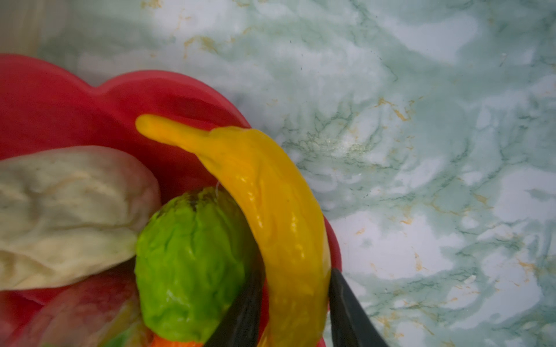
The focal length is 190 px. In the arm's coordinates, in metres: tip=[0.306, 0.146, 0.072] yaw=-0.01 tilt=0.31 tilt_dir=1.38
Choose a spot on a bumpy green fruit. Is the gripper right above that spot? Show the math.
Bumpy green fruit: pixel (197, 251)
Going straight down, the gripper lands at: (285, 225)
Offset right in the image ≈ -0.039 m
Offset up in the image ≈ 0.020 m (as if seen from straight overhead; perspective puts the point's pixel below the landing spot)
Image right, in the arm's axes = (cos(yaw), sin(yaw)) = (cos(-0.01), sin(-0.01)) = (1.000, -0.010)
Image up, in the arm's axes = (-sin(yaw), cos(yaw)) = (0.010, 1.000)
Move = offset right × image right + offset up × image up = -0.039 × (1.000, -0.010) + 0.020 × (0.010, 1.000) = (-0.039, 0.020) m
New position = tip + move = (0.306, 0.146) + (-0.039, 0.020) = (0.267, 0.166) m
Length of the move = √((-0.039)² + 0.020²) = 0.044 m
Lined up (within 0.02 m)? 0.044 ≥ 0.02, so no
